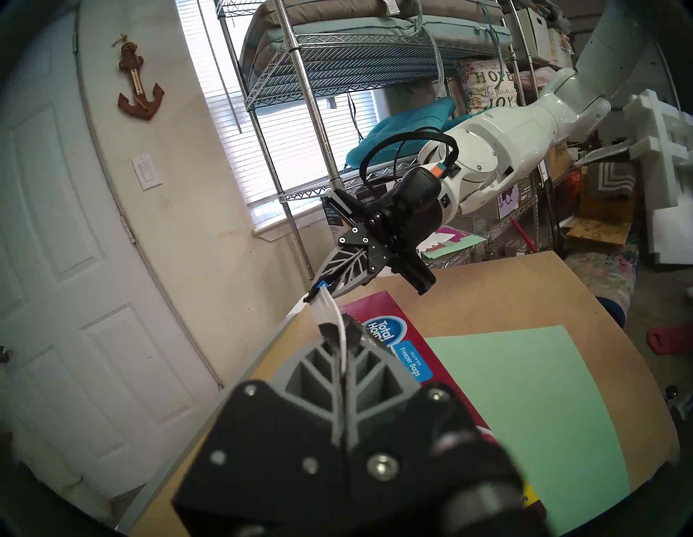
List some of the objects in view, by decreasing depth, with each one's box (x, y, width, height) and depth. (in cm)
- window blind: [176, 0, 202, 224]; 112.9 cm
- metal wire shelf: [423, 198, 111, 70]; 111.6 cm
- folded cushion: [346, 97, 109, 71]; 99.6 cm
- green paper sheet: [423, 235, 63, 24]; 95.9 cm
- white light switch: [132, 154, 30, 36]; 80.2 cm
- metal wire shelf: [246, 32, 249, 77]; 78.1 cm
- wooden anchor decoration: [118, 41, 46, 79]; 67.7 cm
- green paper sheet: [426, 326, 204, 209]; 21.3 cm

